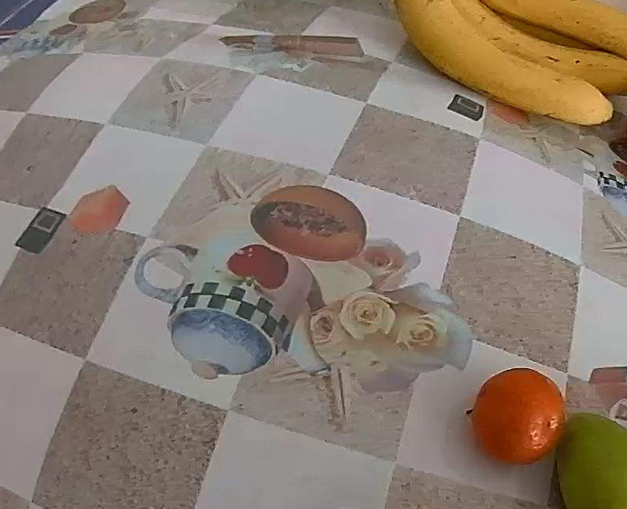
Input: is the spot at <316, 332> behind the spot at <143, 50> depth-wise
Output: No.
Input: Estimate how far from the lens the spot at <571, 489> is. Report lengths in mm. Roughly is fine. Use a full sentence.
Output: The distance from the camera to the spot at <571, 489> is 143 millimetres.
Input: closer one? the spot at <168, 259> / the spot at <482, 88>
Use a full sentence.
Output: Of the spot at <168, 259> and the spot at <482, 88>, the one in front from the camera's view is the spot at <168, 259>.
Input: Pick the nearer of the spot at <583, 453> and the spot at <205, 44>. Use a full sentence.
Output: The spot at <583, 453> and the spot at <205, 44> differ in depth, and the closer of them is the spot at <583, 453>.
